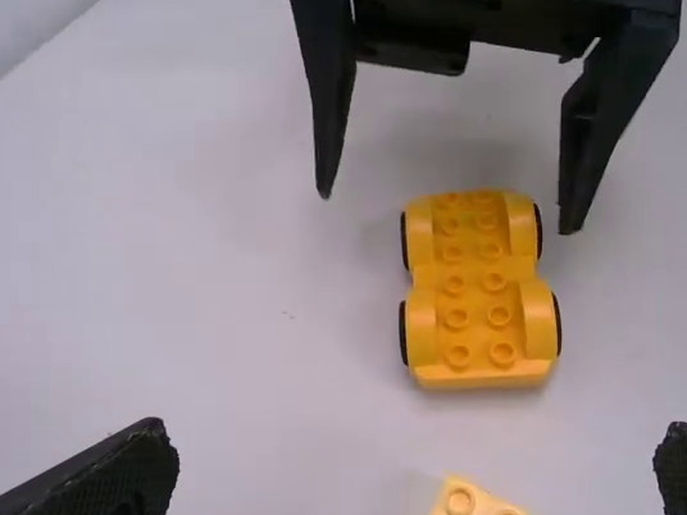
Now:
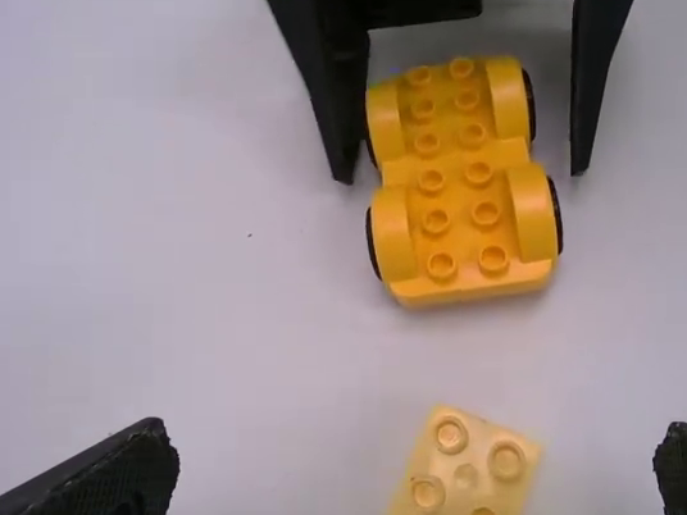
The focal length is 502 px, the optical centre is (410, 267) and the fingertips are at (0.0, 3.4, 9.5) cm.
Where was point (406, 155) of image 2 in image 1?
[435, 262]
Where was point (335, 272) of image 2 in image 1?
[362, 353]
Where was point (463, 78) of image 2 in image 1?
[484, 205]
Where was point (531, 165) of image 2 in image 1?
[537, 280]
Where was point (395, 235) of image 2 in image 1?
[424, 327]
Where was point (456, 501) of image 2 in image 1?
out of view
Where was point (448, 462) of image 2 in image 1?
out of view
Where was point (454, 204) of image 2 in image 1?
[472, 305]
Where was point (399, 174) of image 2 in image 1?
[428, 277]
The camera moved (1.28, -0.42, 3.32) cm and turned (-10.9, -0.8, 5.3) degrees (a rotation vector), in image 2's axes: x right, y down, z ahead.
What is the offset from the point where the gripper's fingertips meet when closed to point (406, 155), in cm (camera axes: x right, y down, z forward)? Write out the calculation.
Same point in image 1: (435, 262)
Lens distortion: small
With the camera's turn undone = (435, 262) rotated by (10.9, 0.8, -5.3) degrees = (438, 163)
Disparity in x = 438 - 406 = 32 px
Pixels from centre = 438 - 410 = 28 px
Depth = (focal length * move right - pixels from centre * move ahead) / disparity = (502 * 1.28 - 28 * 3.32) / 32 = (642.56 - 92.96) / 32 = 549.6 / 32 = 17.2 cm
Right of the camera = (x - centre x) * depth / focal length = (406 - 410) * 17.2 / 502 = -0.1 cm
Down from the camera = (y - centre y) * depth / focal length = (155 - 267) * 17.2 / 502 = -3.8 cm
From the fingertips = (right, down, depth) - fingertips = (-0.1, -3.8, 17.2) - (0.0, 3.4, 9.5) = (-0.1, -7.2, 7.7) cm
Would the fingertips close on that exact spot? no
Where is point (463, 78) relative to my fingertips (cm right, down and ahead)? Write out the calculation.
Same point in image 1: (484, 205)
Lens distortion: small
With the camera's turn undone = (484, 205) rotated by (10.9, 0.8, -5.3) degrees = (484, 97)
Disparity in x = 484 - 463 = 21 px
Pixels from centre = 484 - 410 = 74 px
Depth = (focal length * move right - pixels from centre * move ahead) / disparity = (502 * 1.28 - 74 * 3.32) / 21 = (642.56 - 245.68) / 21 = 396.88 / 21 = 18.9 cm
Right of the camera = (x - centre x) * depth / focal length = (463 - 410) * 18.9 / 502 = 2.0 cm
Down from the camera = (y - centre y) * depth / focal length = (78 - 267) * 18.9 / 502 = -7.1 cm
From the fingertips = (right, down, depth) - fingertips = (2.0, -7.1, 18.9) - (0.0, 3.4, 9.5) = (2.0, -10.5, 9.4) cm
Would the fingertips close on that exact spot? no
